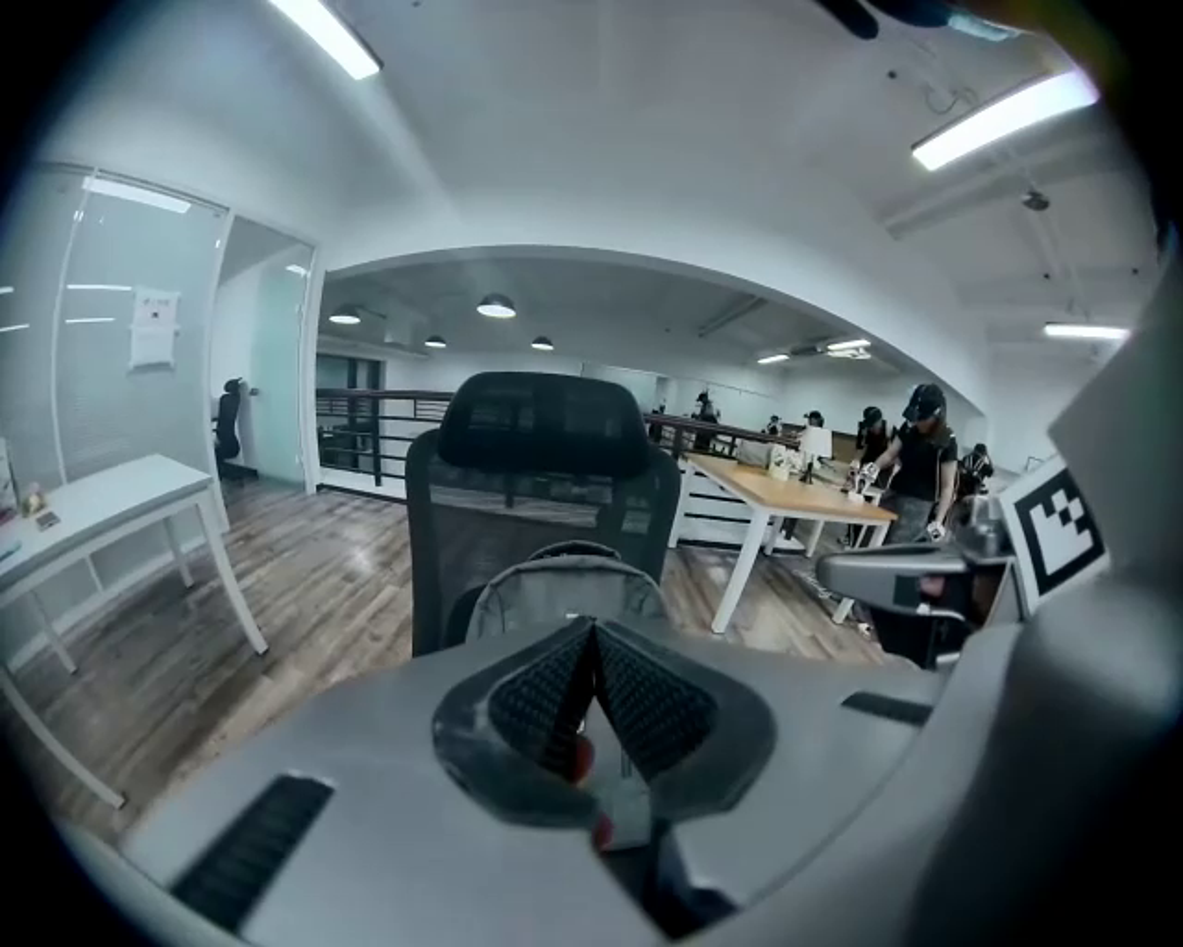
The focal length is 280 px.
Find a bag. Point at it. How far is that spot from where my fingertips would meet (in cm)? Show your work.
Where the fingertips would meet: at (609, 603), depth ≈ 11.0 cm
Bag: at (564, 583), depth ≈ 40.8 cm
Ahead = object depth - fingertip depth = 40.8 - 11.0 = 29.8 cm
Right of the fingertips ≈ -4.8 cm
Down from the fingertips ≈ 11.1 cm
Total distance = sqrt(ahead^2 + right^2 + down^2) = sqrt(29.8^2 + (-4.8)^2 + 11.1^2) = 32.2 cm
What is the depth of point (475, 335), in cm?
533.0
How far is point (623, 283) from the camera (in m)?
4.05
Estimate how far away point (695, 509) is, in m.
2.61
